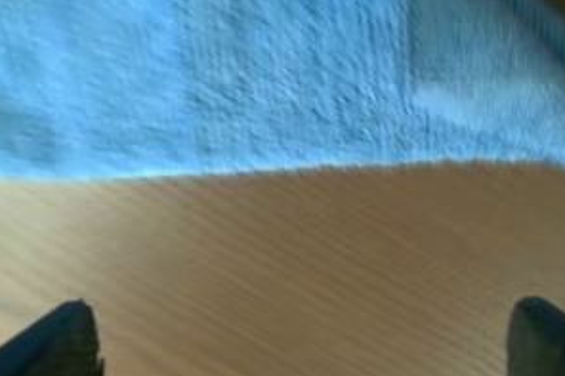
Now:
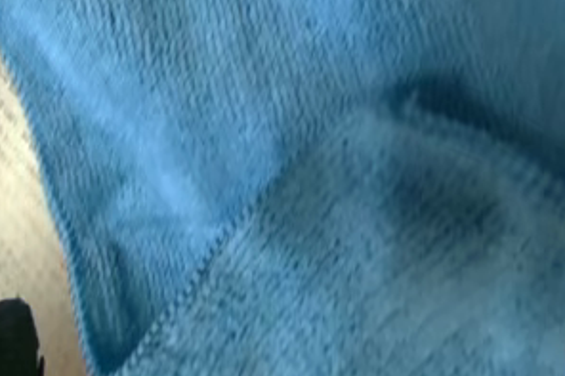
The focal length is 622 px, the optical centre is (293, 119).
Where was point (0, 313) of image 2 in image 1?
on the gripper
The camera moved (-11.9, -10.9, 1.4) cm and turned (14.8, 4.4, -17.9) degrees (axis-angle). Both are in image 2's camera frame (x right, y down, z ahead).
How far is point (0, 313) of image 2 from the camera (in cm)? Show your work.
Match in image 1: it moves with the camera, so can't triangulate
Depth by eye: about 8.6 cm
